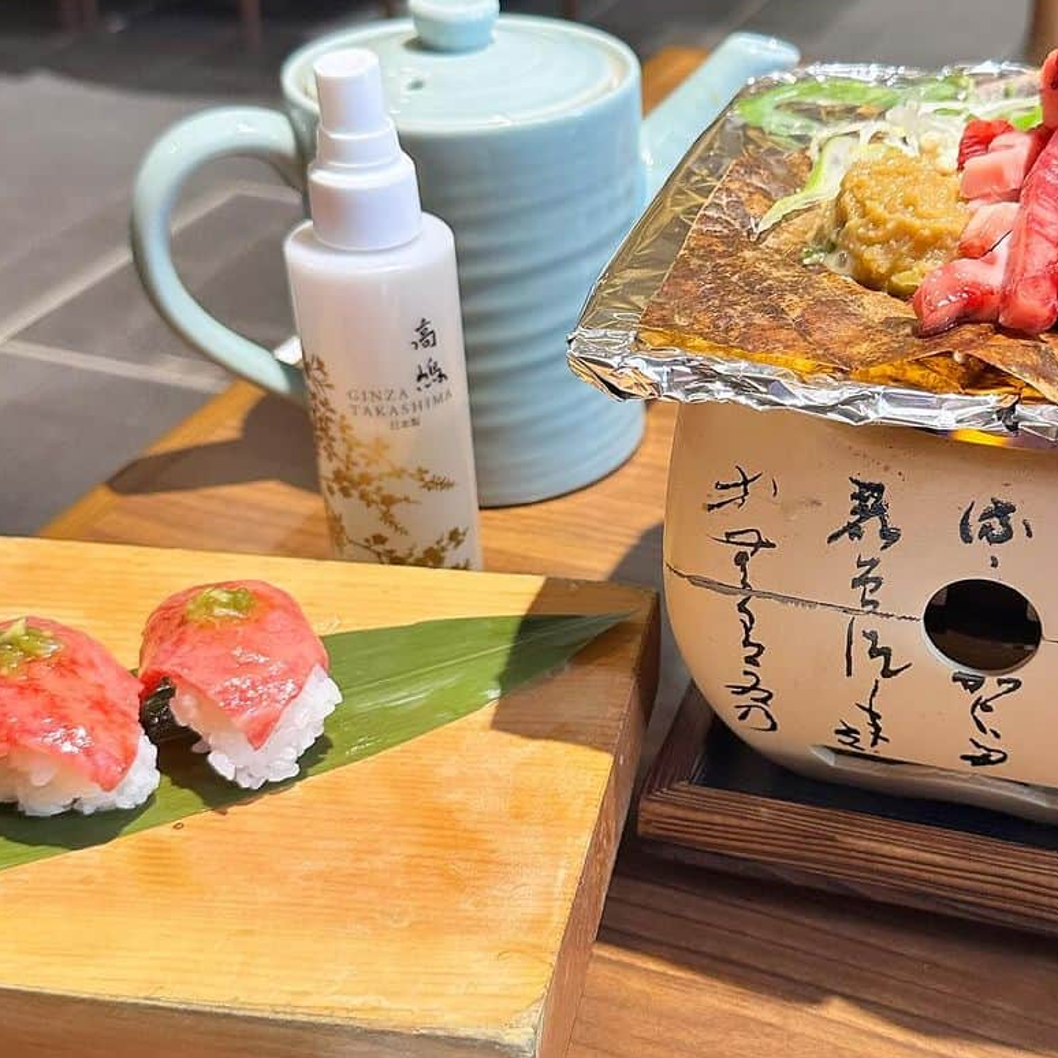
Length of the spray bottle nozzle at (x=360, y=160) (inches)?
2.0 inches
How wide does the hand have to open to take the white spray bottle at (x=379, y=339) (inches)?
1.6 inches
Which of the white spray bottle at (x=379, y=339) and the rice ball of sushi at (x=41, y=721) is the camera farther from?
the white spray bottle
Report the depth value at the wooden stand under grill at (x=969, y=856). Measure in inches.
20.2 inches
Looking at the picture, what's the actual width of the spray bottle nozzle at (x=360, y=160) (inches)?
0.9 inches
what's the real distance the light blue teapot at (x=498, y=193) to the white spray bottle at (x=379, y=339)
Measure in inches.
2.6 inches
